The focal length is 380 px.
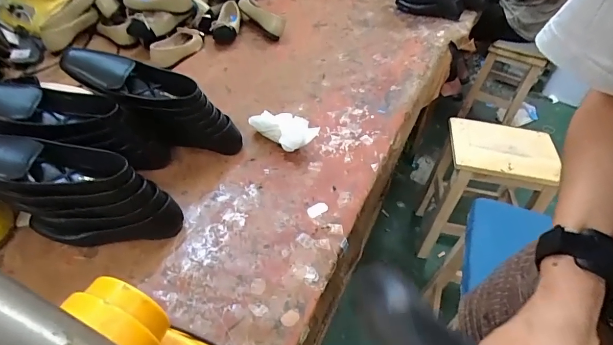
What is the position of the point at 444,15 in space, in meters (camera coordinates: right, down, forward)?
(0.476, -0.543, 1.303)

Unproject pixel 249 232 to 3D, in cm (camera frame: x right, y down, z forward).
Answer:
(-10.0, 10.5, 65.6)

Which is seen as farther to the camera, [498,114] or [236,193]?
[498,114]

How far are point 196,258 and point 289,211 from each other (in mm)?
182

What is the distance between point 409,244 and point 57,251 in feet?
3.866

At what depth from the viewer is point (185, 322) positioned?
21.32 inches

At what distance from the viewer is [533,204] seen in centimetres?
113.4

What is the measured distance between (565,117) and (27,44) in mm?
2531

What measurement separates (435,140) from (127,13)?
1.506 m

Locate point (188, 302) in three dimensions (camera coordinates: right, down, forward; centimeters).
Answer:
(-17.6, 19.4, 56.3)

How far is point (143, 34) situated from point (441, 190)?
3.758ft

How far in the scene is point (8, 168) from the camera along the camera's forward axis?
0.543 m

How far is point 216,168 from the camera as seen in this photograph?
769 mm

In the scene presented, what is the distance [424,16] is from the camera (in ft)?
4.185

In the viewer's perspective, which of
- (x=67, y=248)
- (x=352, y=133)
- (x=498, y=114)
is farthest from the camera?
(x=498, y=114)

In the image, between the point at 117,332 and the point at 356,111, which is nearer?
the point at 117,332

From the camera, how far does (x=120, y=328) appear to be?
35.1 centimetres

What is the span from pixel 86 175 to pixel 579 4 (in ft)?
2.140

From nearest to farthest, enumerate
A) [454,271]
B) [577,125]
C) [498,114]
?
1. [577,125]
2. [454,271]
3. [498,114]

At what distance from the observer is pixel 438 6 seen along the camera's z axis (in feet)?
4.183

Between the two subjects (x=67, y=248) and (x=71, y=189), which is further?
(x=67, y=248)

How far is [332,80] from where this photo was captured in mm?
996

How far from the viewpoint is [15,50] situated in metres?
1.037
